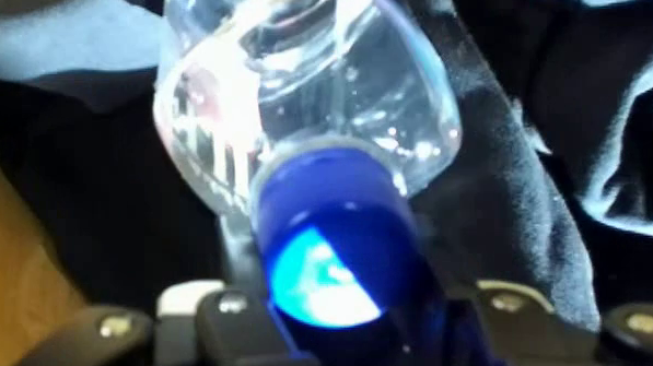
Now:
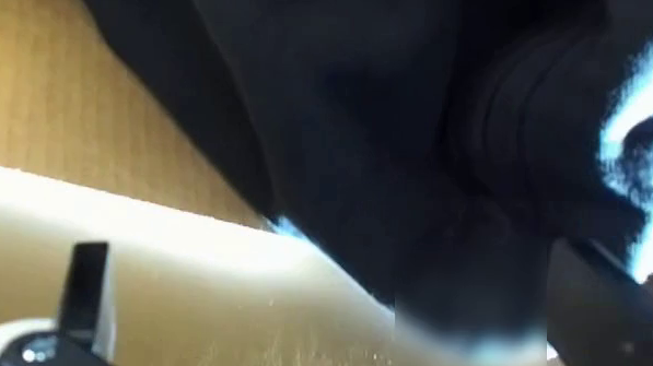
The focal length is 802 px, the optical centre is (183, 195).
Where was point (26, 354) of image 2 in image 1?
on the gripper
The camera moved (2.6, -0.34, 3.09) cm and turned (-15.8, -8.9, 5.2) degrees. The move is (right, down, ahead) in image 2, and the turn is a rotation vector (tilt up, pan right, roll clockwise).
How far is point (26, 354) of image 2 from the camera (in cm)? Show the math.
In image 1: it moves with the camera, so can't triangulate
Depth by eye ≈ 11.3 cm
